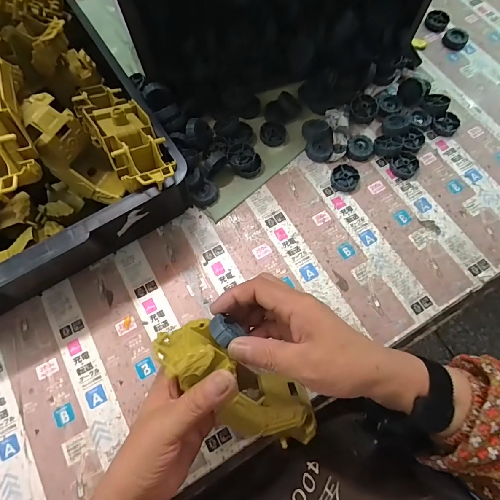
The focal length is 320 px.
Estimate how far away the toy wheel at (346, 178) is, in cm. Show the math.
Opposite edges: (330, 178), (359, 178)
True size ≈ 4.2 cm
Size in pixels = 359 - 330 = 29 px
Depth = focal length * true size / size in pixels = 320 * 4.2 / 29 = 46.3 cm
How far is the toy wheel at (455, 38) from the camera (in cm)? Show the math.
Opposite edges: (444, 33), (465, 45)
True size ≈ 4.2 cm
Size in pixels = sqrt((465 - 444)^2 + (45 - 33)^2) = 24 px
Depth = focal length * true size / size in pixels = 320 * 4.2 / 24 = 56.0 cm
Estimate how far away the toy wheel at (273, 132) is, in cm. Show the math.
Opposite edges: (259, 134), (286, 134)
True size ≈ 4.1 cm
Size in pixels = 286 - 259 = 27 px
Depth = focal length * true size / size in pixels = 320 * 4.1 / 27 = 48.6 cm
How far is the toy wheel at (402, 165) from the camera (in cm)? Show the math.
Opposite edges: (392, 173), (416, 157)
True size ≈ 4.1 cm
Size in pixels = sqrt((416 - 392)^2 + (173 - 157)^2) = 29 px
Depth = focal length * true size / size in pixels = 320 * 4.1 / 29 = 45.2 cm
